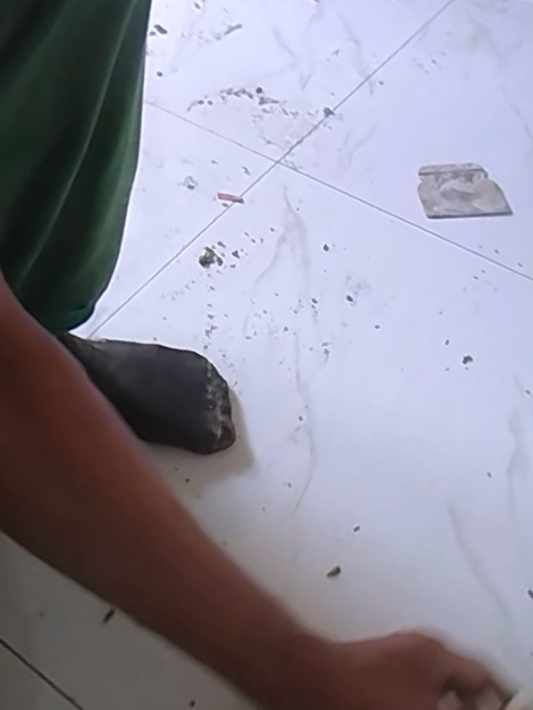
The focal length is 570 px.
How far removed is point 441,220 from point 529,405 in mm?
275

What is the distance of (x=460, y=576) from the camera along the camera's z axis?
47.3 cm

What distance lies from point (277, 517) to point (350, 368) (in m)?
0.178

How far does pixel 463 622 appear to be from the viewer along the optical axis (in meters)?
0.451

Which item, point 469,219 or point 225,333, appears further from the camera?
point 469,219

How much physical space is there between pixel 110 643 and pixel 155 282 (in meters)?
0.370

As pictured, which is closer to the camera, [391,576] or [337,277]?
[391,576]

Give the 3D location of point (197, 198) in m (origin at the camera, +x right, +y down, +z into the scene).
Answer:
(-0.087, -0.202, 0.746)

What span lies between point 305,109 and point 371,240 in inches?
10.83

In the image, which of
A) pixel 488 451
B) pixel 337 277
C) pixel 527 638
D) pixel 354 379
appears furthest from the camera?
pixel 337 277

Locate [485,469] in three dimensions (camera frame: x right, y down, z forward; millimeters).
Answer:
(209, 108, 524)

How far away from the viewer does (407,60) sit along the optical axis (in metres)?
0.924

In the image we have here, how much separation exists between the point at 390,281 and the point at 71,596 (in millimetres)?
453

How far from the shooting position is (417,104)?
91.8 cm

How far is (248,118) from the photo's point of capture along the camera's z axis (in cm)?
84.5

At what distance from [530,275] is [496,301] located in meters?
0.069

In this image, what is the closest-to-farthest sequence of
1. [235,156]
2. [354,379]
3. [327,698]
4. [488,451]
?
[327,698] < [488,451] < [354,379] < [235,156]

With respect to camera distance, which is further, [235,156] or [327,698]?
[235,156]

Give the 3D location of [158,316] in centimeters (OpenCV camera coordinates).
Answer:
(-11.5, -4.3, 63.1)

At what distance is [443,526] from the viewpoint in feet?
1.636

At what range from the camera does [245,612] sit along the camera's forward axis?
326 mm

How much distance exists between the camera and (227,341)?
2.002ft

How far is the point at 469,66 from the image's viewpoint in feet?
3.005
